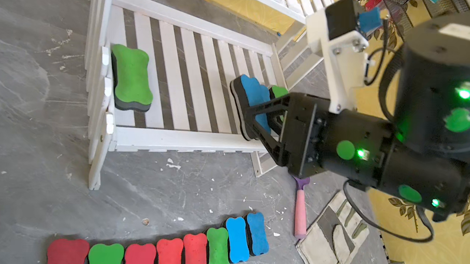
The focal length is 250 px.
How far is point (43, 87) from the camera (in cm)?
35.0
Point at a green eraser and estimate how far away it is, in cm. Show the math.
Pixel: (133, 95)
Edge pixels: (130, 48), (134, 109)
Apparent size = sqrt((134 - 130)**2 + (109 - 48)**2) = 61 px
Physical size ~ 7.2 cm
Depth = focal length * physical size / apparent size = 250 * 7.2 / 61 = 29.5 cm
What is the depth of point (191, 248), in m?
0.379
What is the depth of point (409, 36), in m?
0.139
